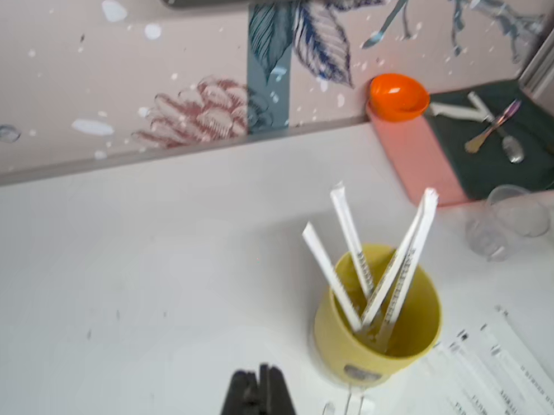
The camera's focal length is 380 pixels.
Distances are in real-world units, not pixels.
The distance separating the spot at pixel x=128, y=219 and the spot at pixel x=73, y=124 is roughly 19 cm.
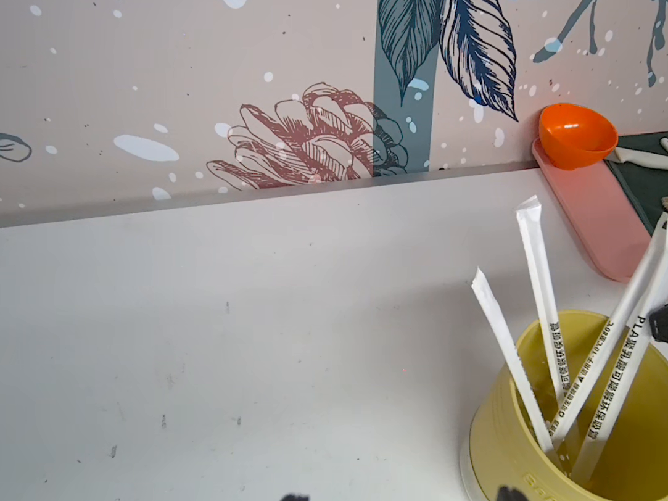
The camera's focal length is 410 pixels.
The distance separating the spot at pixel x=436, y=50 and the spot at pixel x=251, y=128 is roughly 25 cm.
